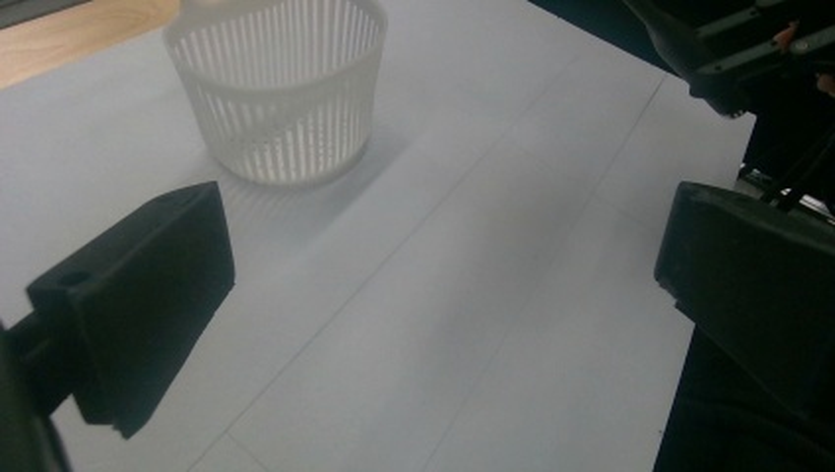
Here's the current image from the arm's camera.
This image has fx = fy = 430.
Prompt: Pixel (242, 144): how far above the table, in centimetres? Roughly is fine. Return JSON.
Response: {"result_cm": 4}

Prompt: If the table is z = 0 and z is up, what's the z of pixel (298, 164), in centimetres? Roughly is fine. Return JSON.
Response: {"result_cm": 3}

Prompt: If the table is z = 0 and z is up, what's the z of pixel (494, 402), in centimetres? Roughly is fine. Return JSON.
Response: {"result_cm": 0}

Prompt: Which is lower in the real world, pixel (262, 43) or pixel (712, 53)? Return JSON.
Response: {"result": "pixel (262, 43)"}

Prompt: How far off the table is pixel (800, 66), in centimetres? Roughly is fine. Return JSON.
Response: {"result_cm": 15}

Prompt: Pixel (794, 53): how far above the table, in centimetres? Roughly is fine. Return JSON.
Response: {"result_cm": 15}

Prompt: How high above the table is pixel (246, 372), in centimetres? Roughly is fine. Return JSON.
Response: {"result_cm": 0}

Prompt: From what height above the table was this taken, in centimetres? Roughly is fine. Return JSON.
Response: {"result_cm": 25}

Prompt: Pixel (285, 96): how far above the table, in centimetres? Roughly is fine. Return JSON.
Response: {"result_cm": 9}

